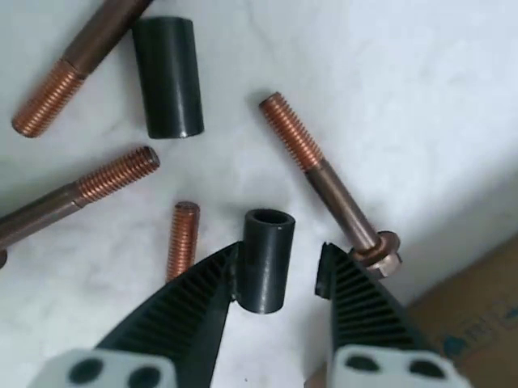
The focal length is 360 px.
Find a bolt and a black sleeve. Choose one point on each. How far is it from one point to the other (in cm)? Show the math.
Bolt: at (328, 181), depth ≈ 12.2 cm
Black sleeve: at (266, 259), depth ≈ 12.2 cm
Difference across the image ≈ 3.3 cm
Depth difference = 12.2 - 12.2 = 0.0 cm
Distance = √(difference across the image² + depth difference²) = √(3.3² + 0.0²) = 3.3 cm
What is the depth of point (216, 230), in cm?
13.5
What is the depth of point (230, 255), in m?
0.121
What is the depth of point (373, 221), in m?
0.139
